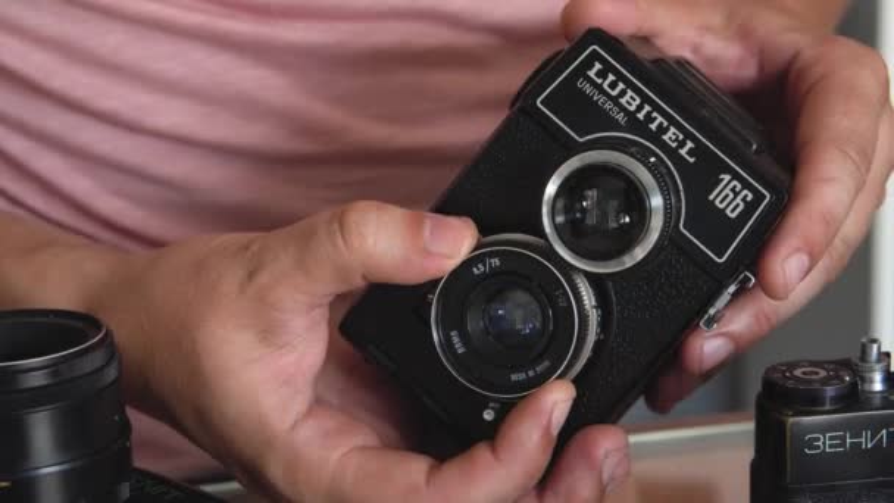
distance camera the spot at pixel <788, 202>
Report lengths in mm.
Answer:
666 mm
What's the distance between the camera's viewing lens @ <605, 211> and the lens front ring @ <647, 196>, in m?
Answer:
0.016 m
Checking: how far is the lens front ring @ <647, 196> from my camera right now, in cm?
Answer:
65.9 cm
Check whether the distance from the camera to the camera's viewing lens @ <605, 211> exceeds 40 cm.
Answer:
yes
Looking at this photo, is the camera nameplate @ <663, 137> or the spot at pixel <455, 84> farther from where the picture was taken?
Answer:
the spot at pixel <455, 84>
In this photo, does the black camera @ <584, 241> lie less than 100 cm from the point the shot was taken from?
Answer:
yes
